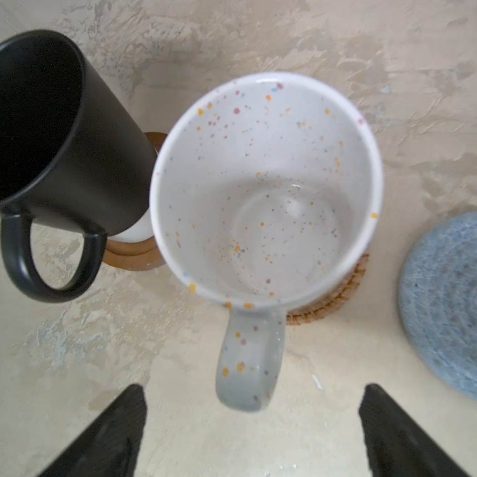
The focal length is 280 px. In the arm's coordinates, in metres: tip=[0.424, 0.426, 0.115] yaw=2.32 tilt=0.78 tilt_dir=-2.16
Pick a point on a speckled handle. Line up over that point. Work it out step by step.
Speckled handle: at (250, 357)
Spot straight below the gripper: (253, 401)
Gap right in the picture ≈ -0.001 m
Gap up in the picture ≈ 0.013 m
Picture right, in the arm's axes = (cos(yaw), sin(yaw)) = (cos(2.32), sin(2.32)) = (-0.681, 0.732)
Picture up, in the arm's axes = (-sin(yaw), cos(yaw)) = (-0.732, -0.681)
Move = gap right × picture right + gap up × picture up = -0.001 × (-0.681, 0.732) + 0.013 × (-0.732, -0.681) = (-0.009, -0.010) m
Goal = tip + move = (0.424, 0.426) + (-0.009, -0.010) = (0.415, 0.416) m
Distance to move = √((-0.009)² + (-0.010)²) = 0.013 m
Lined up before the move (within 0.02 m)? 0.013 < 0.02, so yes
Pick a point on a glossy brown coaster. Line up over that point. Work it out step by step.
Glossy brown coaster: at (130, 257)
Spot straight below the gripper: (253, 401)
Gap right in the picture ≈ -0.115 m
Gap up in the picture ≈ 0.075 m
Picture right, in the arm's axes = (cos(yaw), sin(yaw)) = (cos(2.32), sin(2.32)) = (-0.681, 0.732)
Picture up, in the arm's axes = (-sin(yaw), cos(yaw)) = (-0.732, -0.681)
Move = gap right × picture right + gap up × picture up = -0.115 × (-0.681, 0.732) + 0.075 × (-0.732, -0.681) = (0.023, -0.135) m
Goal = tip + move = (0.424, 0.426) + (0.023, -0.135) = (0.447, 0.291) m
Distance to move = √(0.023² + (-0.135)²) = 0.137 m
Lined up before the move (within 0.02 m)? 0.137 ≥ 0.02, so no
